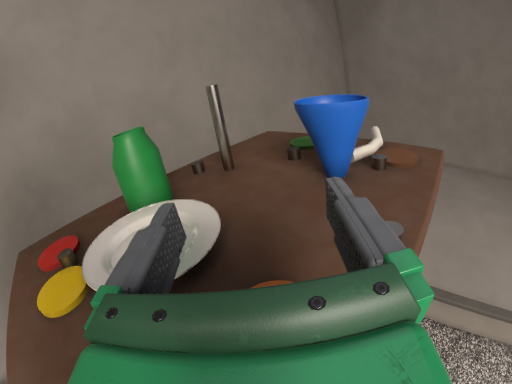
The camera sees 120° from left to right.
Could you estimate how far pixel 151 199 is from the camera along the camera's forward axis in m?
0.38

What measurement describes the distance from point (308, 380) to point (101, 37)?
3.505 feet

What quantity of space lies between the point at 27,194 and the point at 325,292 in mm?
998

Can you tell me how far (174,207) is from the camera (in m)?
0.15

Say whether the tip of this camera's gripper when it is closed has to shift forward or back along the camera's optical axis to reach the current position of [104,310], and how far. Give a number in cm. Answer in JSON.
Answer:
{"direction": "back", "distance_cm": 9.2}

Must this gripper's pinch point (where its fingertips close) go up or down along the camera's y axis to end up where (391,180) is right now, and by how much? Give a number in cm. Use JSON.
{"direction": "up", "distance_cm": 3.0}

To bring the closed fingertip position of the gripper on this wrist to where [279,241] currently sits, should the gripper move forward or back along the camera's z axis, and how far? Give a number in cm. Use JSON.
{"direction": "forward", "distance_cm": 12.2}

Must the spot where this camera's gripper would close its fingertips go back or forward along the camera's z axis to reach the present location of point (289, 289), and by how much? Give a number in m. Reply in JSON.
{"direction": "back", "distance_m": 0.091}

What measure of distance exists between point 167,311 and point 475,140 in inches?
88.72

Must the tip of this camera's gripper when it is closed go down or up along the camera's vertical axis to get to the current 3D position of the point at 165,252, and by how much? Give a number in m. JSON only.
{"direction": "down", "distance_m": 0.022}

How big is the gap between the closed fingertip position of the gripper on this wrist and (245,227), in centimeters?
16.3

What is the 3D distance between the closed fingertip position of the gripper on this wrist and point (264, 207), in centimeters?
19.8

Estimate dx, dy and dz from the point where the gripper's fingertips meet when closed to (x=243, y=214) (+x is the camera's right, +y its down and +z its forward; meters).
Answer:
(-0.015, 0.020, 0.189)

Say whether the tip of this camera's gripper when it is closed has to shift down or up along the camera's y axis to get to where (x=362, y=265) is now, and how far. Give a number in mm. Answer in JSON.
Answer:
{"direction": "down", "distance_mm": 19}

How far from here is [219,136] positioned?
0.48 m

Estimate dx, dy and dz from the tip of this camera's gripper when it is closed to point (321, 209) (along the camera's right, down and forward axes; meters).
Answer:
(0.091, 0.012, 0.166)

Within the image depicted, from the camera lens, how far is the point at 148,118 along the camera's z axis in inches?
35.62

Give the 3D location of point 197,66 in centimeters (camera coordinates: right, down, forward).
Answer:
(-26.8, -57.6, 100.1)

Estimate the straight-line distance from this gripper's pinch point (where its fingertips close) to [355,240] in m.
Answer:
0.07

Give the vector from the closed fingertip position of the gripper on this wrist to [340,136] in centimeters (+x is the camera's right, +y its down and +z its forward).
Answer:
(12.6, -9.2, 18.3)
